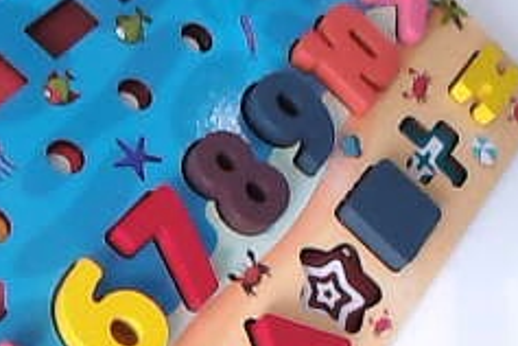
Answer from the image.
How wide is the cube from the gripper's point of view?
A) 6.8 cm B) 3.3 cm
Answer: B
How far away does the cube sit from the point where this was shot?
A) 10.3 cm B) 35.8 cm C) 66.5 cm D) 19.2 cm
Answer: B
